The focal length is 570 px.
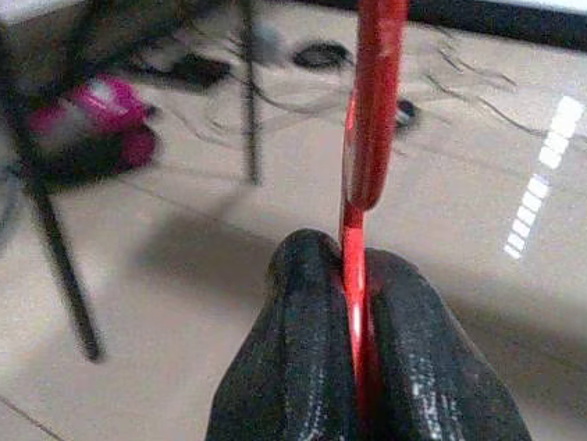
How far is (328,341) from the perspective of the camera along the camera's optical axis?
0.065 meters

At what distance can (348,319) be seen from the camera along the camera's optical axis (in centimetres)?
7.2

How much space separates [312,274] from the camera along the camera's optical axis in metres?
0.078

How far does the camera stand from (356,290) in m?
0.076

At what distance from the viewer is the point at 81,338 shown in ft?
3.100

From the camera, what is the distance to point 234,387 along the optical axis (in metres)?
0.067

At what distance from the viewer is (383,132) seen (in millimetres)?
67

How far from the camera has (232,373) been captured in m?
0.071

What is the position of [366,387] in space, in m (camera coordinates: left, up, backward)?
(-0.009, -0.020, -0.066)

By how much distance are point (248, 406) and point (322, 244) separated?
3.4 centimetres

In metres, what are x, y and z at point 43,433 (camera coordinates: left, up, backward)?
(0.382, -0.326, -0.869)

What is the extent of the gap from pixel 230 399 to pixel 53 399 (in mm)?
965

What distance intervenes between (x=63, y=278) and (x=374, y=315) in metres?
0.877

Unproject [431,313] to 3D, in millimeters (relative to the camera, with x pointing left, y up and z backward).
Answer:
(-18, -12, -72)

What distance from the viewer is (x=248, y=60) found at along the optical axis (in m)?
1.200

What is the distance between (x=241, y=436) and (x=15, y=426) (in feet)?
3.166

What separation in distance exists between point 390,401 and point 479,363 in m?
0.014
